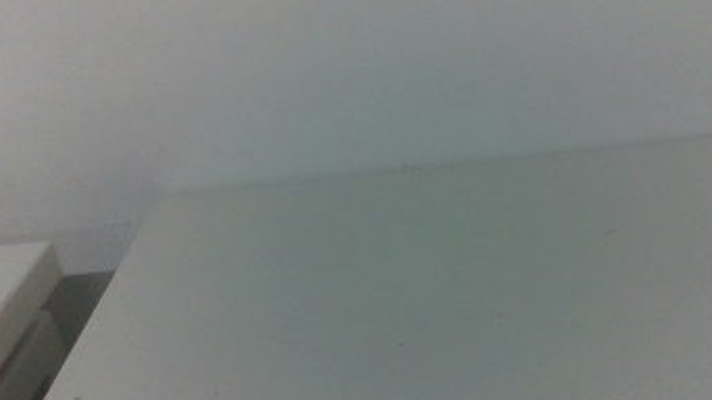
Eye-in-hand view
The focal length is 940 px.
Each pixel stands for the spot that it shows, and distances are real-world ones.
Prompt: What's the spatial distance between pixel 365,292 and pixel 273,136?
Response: about 17.5 cm

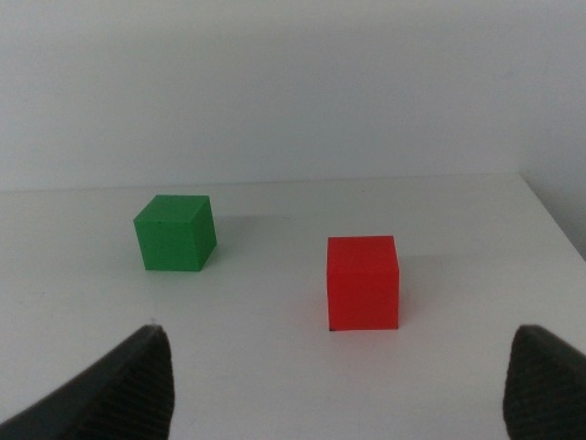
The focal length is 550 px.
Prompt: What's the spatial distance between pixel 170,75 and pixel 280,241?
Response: about 22.7 cm

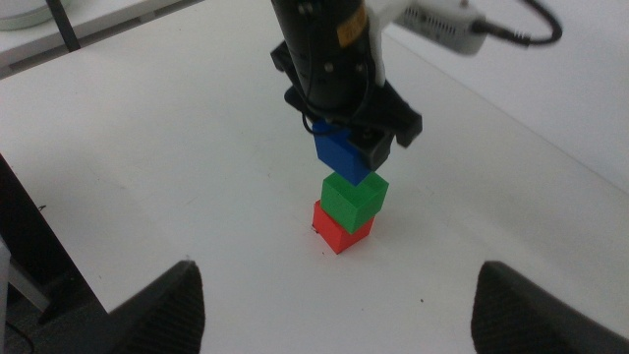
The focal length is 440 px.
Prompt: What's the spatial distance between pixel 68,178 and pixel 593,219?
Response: about 68.5 cm

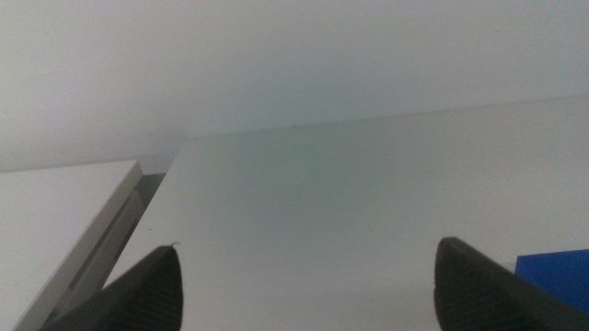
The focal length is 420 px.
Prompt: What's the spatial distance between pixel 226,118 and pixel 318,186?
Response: about 22.2 cm

